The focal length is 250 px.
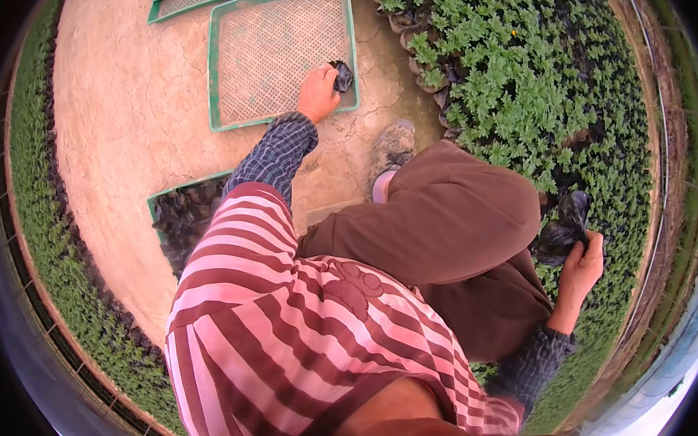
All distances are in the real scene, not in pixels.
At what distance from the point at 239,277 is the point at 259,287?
0.055ft

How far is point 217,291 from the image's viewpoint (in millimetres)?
144

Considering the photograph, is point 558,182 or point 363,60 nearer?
point 363,60

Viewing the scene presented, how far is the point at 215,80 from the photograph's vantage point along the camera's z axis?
0.541 meters

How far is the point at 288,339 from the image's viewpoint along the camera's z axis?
0.511ft

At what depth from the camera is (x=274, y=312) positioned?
6.24 inches

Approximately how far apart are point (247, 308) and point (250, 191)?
0.174 meters

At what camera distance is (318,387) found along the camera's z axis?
0.457 feet

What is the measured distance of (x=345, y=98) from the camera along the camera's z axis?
0.596 metres

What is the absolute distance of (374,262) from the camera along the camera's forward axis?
1.030 feet

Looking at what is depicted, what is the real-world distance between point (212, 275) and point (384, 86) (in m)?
0.632

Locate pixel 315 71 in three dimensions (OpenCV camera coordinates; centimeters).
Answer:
(-7.8, -33.1, 48.3)

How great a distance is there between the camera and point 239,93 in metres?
0.581

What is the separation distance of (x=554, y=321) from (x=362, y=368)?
339mm

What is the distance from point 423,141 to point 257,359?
0.657 m

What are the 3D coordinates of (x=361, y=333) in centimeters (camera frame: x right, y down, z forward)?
(1.1, 10.1, 19.7)

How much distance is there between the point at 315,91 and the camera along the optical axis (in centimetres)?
48.2

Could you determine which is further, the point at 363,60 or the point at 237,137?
the point at 237,137

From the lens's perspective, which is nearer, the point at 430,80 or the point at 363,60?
the point at 430,80

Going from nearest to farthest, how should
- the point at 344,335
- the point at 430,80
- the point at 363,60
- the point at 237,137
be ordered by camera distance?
the point at 344,335 → the point at 430,80 → the point at 363,60 → the point at 237,137

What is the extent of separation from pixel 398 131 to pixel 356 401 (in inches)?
23.63

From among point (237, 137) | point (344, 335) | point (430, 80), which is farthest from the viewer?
point (237, 137)

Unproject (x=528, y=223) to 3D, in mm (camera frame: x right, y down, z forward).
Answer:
(200, 7, 221)
